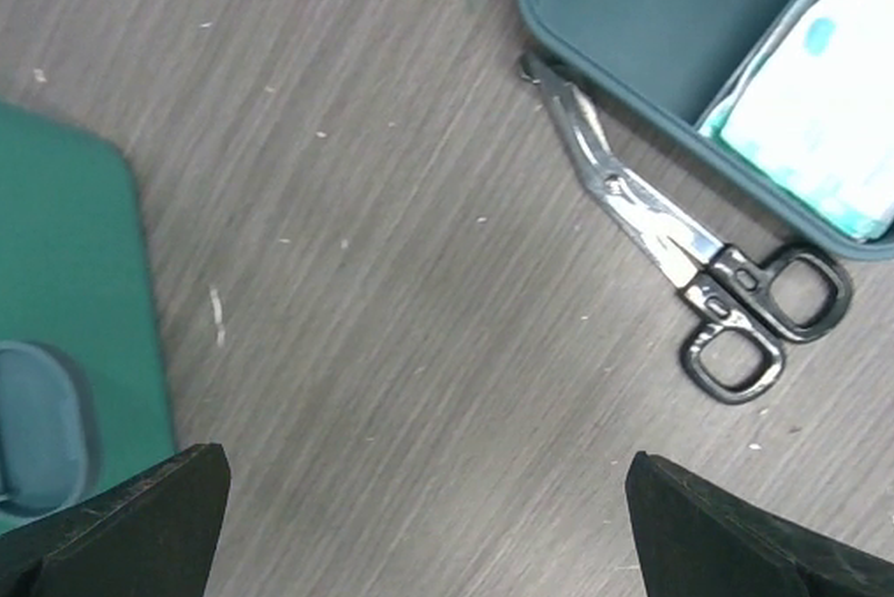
The side offset from the fingertips to the scissors @ (x=725, y=287) works out to 10.5 cm right.
Distance from the fingertips to the tray @ (x=659, y=32): 18.4 cm.
The scissors @ (x=725, y=287) lie ahead of the gripper tips, along the gripper axis, by 10.0 cm.
